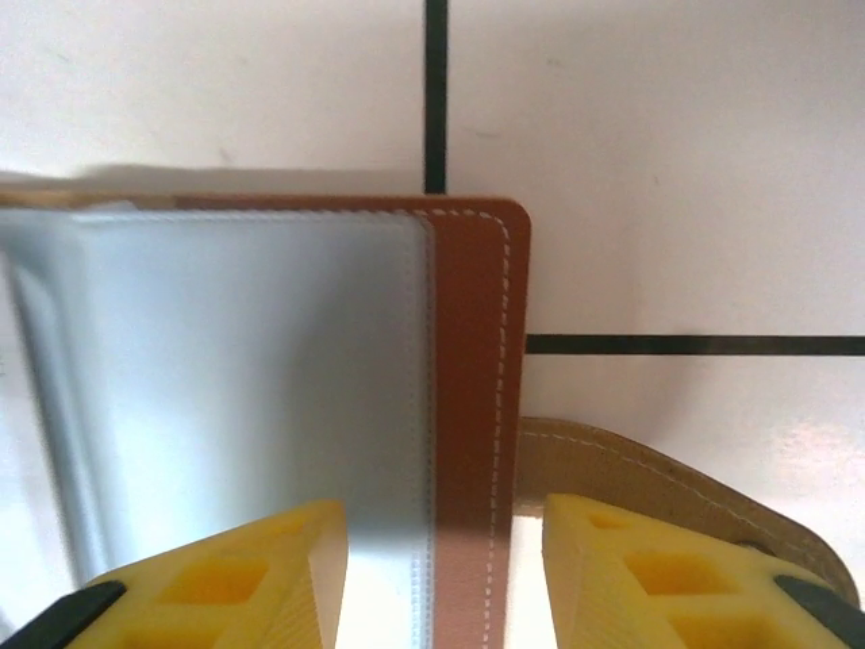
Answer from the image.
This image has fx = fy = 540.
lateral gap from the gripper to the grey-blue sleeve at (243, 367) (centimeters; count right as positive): -3
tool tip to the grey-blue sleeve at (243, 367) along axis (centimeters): 1
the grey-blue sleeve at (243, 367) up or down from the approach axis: up
